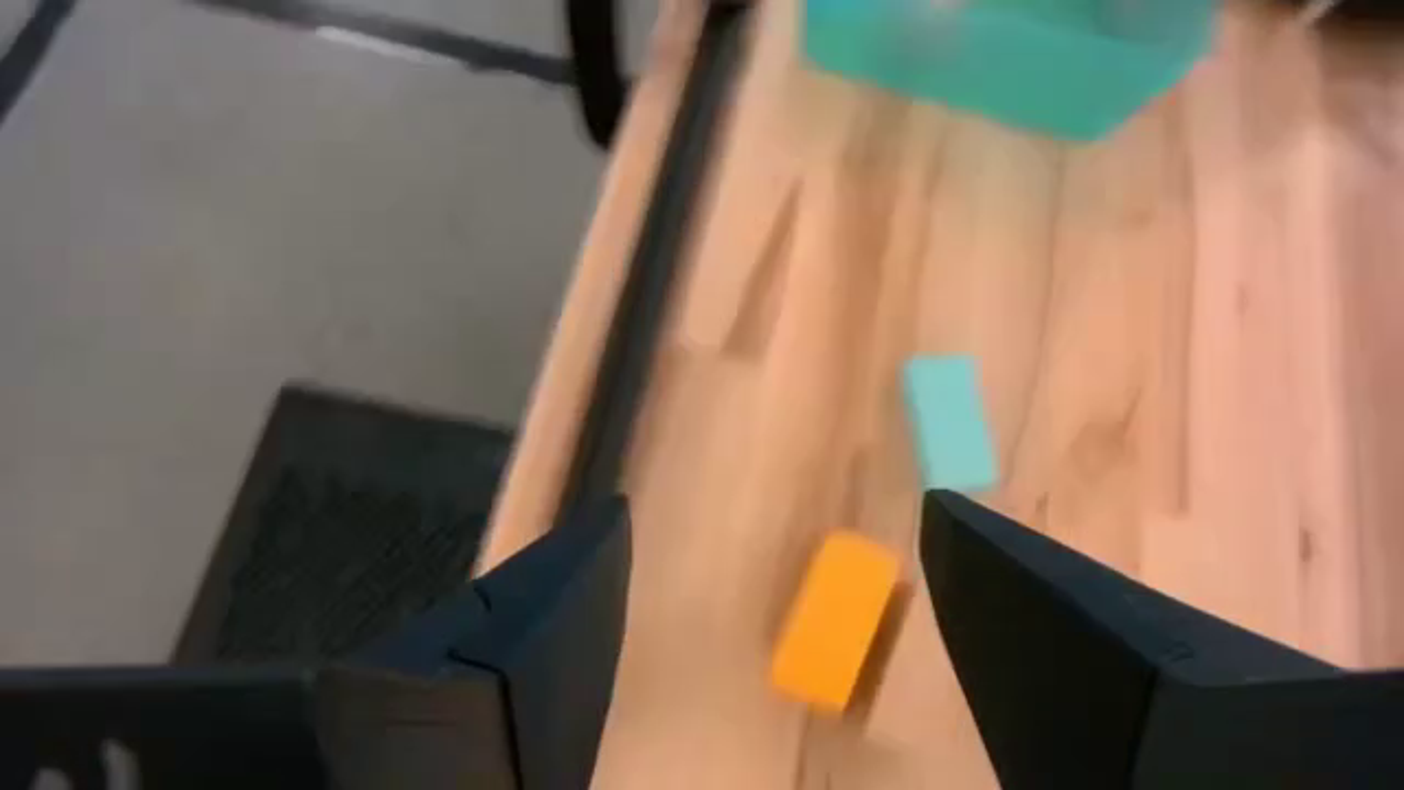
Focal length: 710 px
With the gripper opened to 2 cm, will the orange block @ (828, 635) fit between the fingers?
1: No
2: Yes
1
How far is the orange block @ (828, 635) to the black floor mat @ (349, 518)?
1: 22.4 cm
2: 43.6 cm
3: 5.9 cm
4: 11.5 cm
2
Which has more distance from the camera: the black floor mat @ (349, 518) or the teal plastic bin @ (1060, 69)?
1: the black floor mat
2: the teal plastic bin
1
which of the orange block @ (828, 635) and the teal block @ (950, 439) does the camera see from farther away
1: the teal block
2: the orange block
1
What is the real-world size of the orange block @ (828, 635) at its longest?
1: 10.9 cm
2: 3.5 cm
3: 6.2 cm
3
